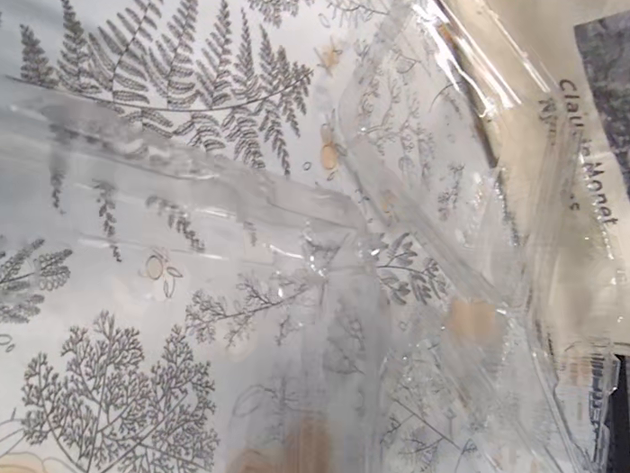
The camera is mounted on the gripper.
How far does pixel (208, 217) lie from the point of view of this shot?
8.8 inches

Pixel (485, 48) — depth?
17.4 inches

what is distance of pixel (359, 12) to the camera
13.3 inches

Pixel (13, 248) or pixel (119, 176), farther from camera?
pixel (119, 176)

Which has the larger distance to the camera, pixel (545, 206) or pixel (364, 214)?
pixel (545, 206)

